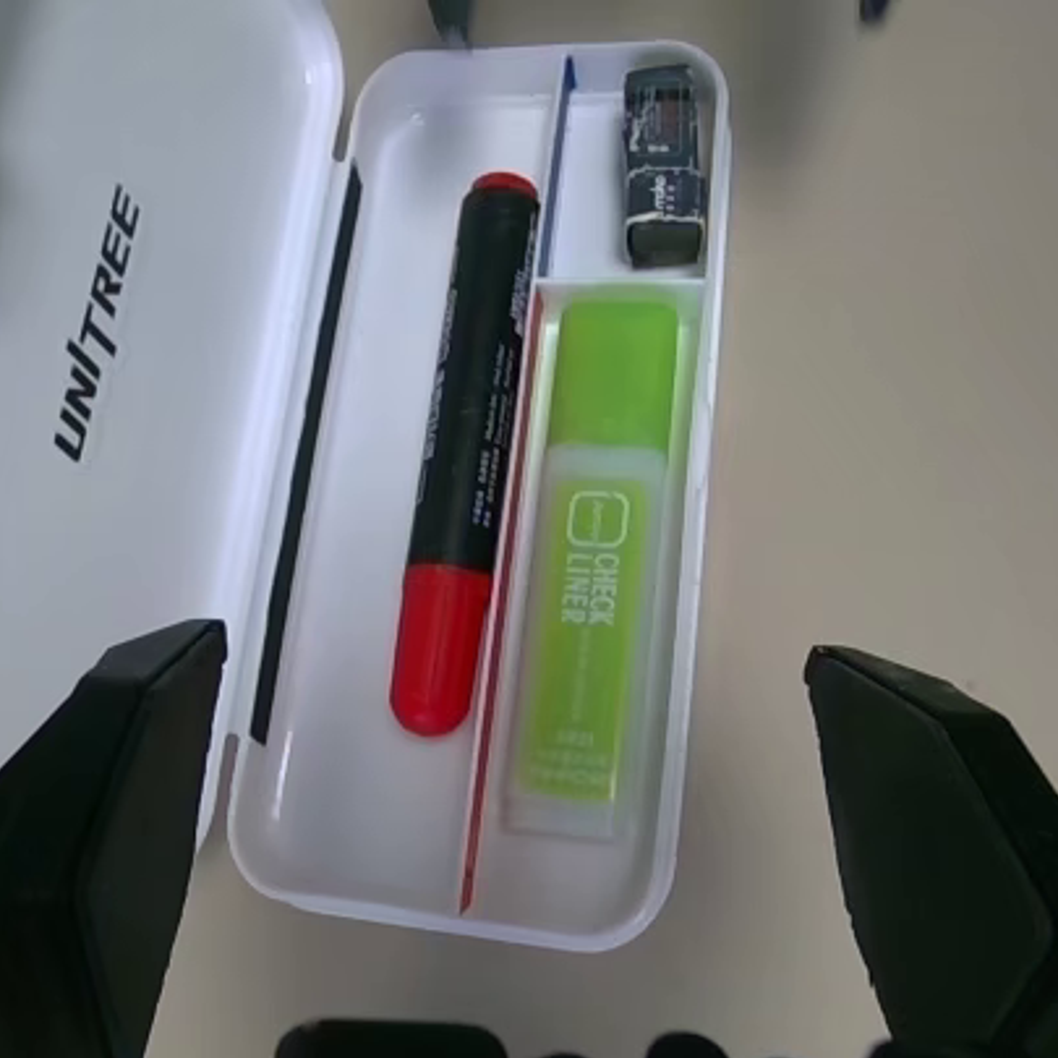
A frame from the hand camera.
Prompt: Could a parallel gripper set to 0.03 metres close around the tiny dark grey block? (yes/no)
Response: Yes.

Prompt: What's the depth to the light-green stick (m)?
Response: Approx. 0.203 metres.

Prompt: length the tiny dark grey block please
[m]
Response: Approx. 0.046 metres.

Prompt: Distance from the tiny dark grey block to the light-green stick (m)?
Response: Approx. 0.090 metres.

